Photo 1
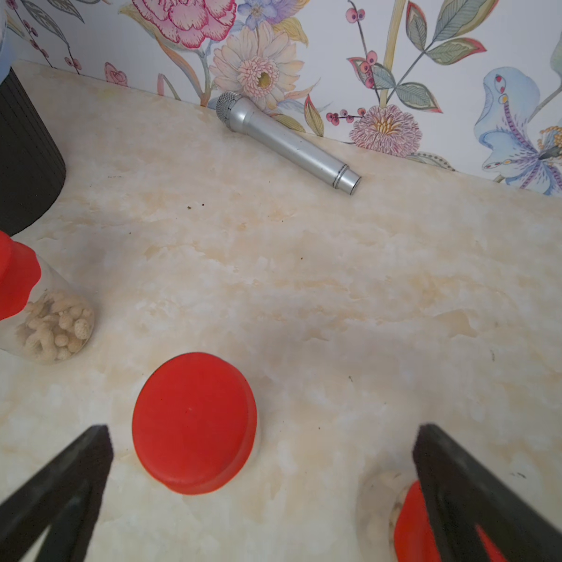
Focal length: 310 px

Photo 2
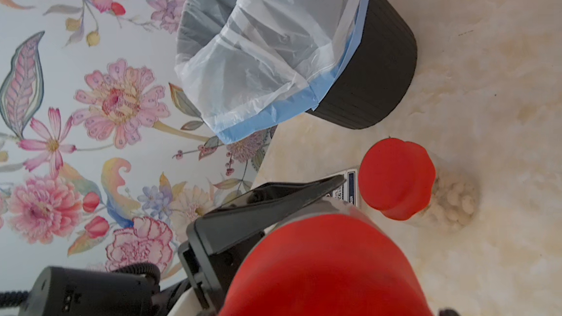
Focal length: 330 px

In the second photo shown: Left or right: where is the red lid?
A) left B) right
B)
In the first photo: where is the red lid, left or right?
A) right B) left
B)
